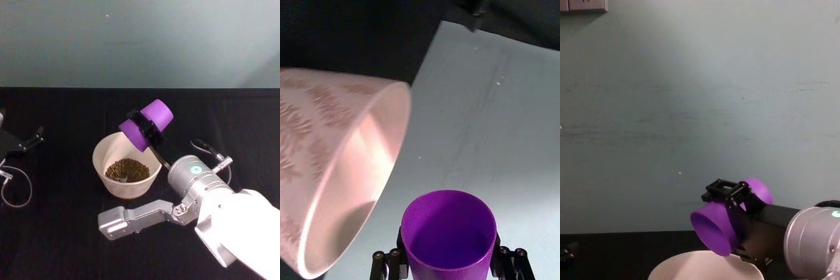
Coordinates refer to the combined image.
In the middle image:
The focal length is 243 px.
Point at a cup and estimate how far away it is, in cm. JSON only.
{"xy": [448, 238], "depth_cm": 16.6}
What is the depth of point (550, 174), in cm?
74.6
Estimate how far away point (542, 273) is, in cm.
71.0
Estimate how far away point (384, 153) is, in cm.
23.0
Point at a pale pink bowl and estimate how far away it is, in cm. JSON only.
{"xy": [314, 169], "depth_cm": 10.6}
